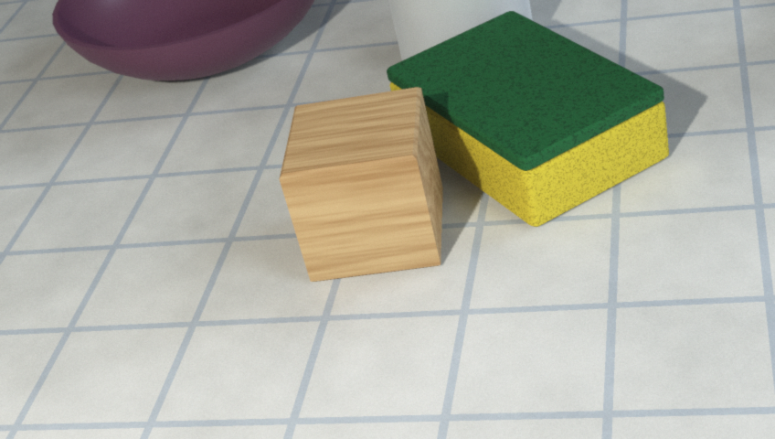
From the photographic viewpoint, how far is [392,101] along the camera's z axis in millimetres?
493

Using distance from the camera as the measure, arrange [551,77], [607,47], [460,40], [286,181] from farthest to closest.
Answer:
1. [607,47]
2. [460,40]
3. [551,77]
4. [286,181]

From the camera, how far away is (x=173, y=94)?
25.63 inches

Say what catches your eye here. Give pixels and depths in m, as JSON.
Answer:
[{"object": "sponge", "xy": [535, 115], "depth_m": 0.498}]

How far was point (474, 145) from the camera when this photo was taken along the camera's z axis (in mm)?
506

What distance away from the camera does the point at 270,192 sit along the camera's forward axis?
55.5 cm

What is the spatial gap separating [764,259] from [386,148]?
14.3 centimetres

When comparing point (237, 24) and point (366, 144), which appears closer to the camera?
point (366, 144)

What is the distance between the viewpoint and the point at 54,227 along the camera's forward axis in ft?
1.866

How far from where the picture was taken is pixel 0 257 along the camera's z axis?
55.7cm

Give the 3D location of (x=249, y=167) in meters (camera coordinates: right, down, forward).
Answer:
(-0.063, -0.024, 0.576)

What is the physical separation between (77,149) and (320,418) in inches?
10.05

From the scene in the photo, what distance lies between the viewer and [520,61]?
535 mm

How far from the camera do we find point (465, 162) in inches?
20.53

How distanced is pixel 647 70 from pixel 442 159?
0.358ft

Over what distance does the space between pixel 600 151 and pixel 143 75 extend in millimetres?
255

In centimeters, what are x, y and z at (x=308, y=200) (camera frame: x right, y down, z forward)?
(-3.0, -0.7, 47.1)

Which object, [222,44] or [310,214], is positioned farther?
[222,44]
